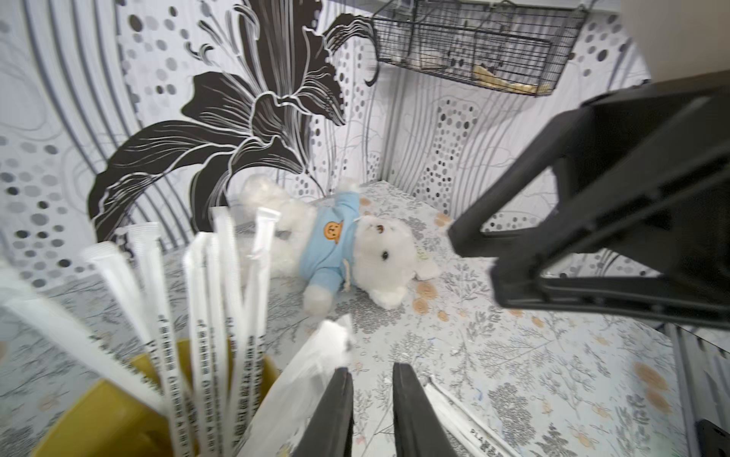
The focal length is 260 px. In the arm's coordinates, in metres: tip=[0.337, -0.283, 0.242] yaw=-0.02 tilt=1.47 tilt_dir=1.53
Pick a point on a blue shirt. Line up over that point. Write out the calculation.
Blue shirt: at (322, 250)
Spot straight below the gripper: below the picture
Gap right in the picture ≈ -0.046 m
Gap up in the picture ≈ 0.263 m
Picture right, in the arm's axes = (cos(yaw), sin(yaw)) = (cos(-0.02), sin(-0.02)) = (1.000, -0.020)
Picture up, in the arm's axes = (-sin(yaw), cos(yaw)) = (0.020, 1.000)
Move = gap right × picture right + gap up × picture up = -0.046 × (1.000, -0.020) + 0.263 × (0.020, 1.000) = (-0.041, 0.264) m
Goal = tip + move = (0.337, -0.283) + (-0.041, 0.264) = (0.296, -0.019) m
Distance to move = √((-0.041)² + 0.264²) = 0.267 m
Lined up before the move (within 0.02 m)? 0.267 ≥ 0.02, so no
